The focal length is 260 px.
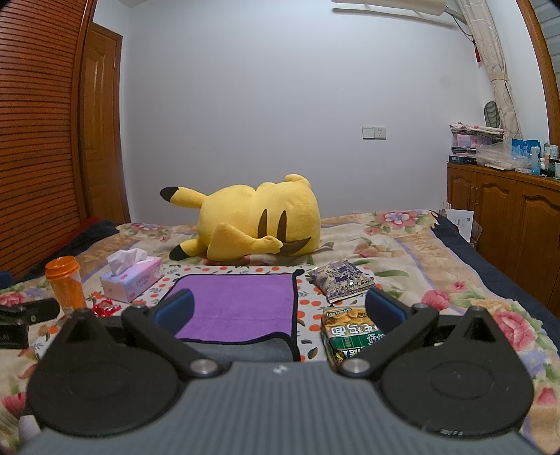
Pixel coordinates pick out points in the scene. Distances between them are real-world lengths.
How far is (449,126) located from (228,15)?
192.1 centimetres

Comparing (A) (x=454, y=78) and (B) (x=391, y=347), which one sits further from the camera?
(A) (x=454, y=78)

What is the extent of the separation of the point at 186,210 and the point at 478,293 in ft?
6.388

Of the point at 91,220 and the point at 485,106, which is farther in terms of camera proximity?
the point at 485,106

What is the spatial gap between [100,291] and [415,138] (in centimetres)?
200.7

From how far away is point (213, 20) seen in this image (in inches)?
59.34

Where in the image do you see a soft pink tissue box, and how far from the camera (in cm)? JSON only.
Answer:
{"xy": [133, 282], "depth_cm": 52.3}

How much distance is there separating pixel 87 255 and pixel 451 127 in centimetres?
233.2

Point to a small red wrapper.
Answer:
[105, 310]

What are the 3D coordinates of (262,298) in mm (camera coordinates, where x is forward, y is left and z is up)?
(533, 38, -145)

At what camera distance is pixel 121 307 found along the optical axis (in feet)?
1.589

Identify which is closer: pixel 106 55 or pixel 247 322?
pixel 247 322

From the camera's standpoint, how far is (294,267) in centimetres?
68.2

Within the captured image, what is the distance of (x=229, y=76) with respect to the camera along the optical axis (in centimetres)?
164.5

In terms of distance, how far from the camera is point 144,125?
70.54 inches

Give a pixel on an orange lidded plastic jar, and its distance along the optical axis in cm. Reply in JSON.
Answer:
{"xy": [65, 287], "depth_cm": 36.8}

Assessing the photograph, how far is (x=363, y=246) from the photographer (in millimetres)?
826

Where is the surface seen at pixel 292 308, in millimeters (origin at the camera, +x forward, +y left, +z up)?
(486, -23, -154)

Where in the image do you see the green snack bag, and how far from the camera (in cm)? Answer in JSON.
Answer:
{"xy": [350, 336], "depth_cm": 33.8}

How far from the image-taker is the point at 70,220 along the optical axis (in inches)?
33.18

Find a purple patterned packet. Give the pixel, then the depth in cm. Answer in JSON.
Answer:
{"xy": [340, 282], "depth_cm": 53.4}

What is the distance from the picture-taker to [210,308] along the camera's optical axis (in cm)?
49.3
